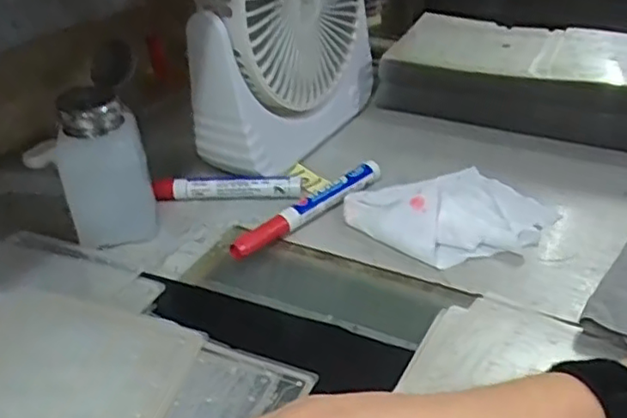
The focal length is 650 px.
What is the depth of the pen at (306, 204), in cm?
47.2
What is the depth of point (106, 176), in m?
0.417
